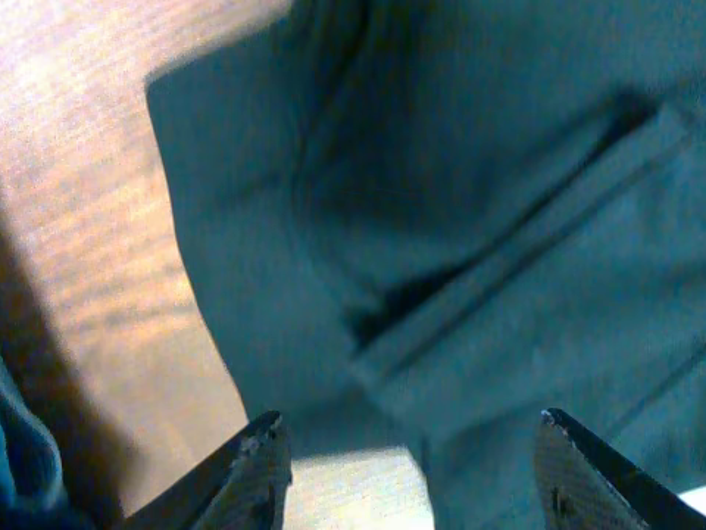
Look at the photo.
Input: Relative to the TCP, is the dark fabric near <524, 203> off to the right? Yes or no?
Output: Yes
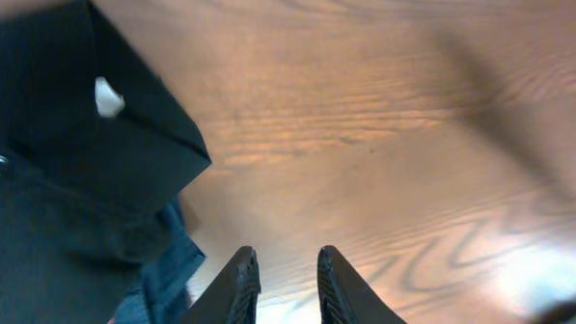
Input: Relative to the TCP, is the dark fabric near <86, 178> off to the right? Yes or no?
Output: No
